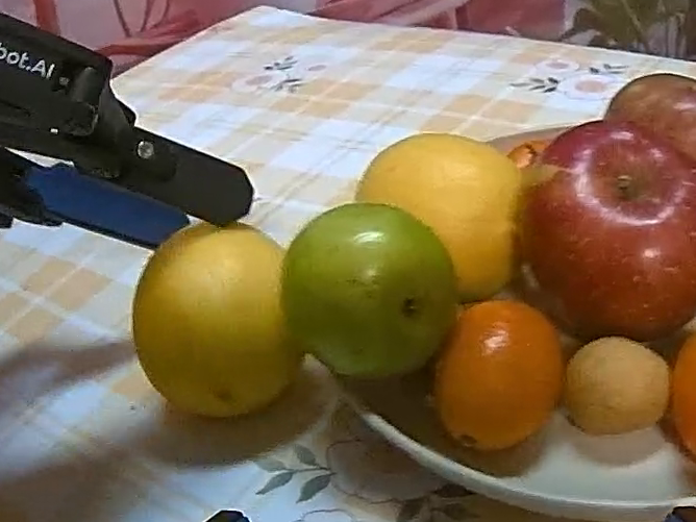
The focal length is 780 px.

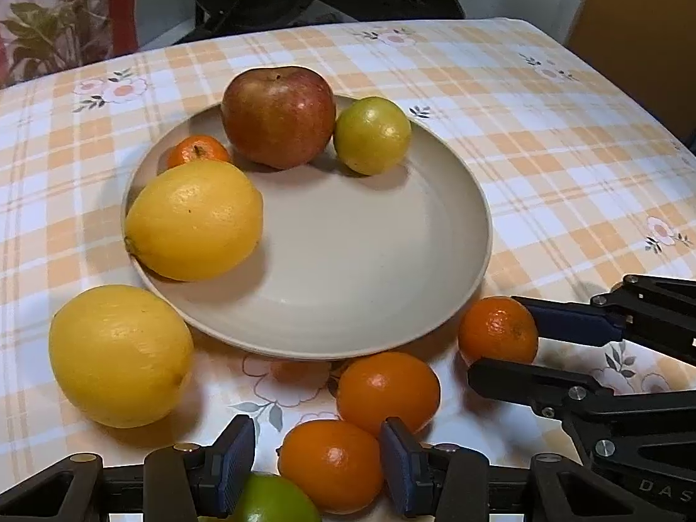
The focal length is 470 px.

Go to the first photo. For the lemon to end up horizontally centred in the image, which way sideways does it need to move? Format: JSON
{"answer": "left"}

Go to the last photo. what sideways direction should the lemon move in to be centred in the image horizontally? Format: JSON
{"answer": "right"}

